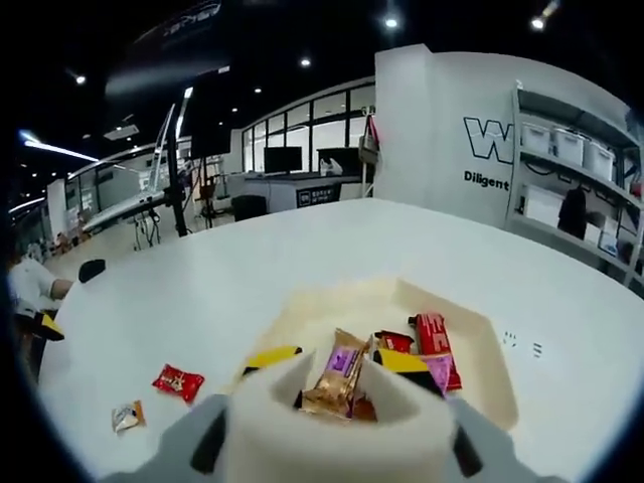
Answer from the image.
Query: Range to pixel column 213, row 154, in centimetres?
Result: Approximately 184.9 cm.
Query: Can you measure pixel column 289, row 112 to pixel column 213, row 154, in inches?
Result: Approximately 114.7 in.
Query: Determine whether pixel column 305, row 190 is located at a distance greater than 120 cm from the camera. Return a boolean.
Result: True
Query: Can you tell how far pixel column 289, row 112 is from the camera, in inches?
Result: Approximately 152.6 in.
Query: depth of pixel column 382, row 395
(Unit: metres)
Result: Approximately 0.073 m.
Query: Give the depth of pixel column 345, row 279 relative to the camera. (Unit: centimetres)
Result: Approximately 29.4 cm.
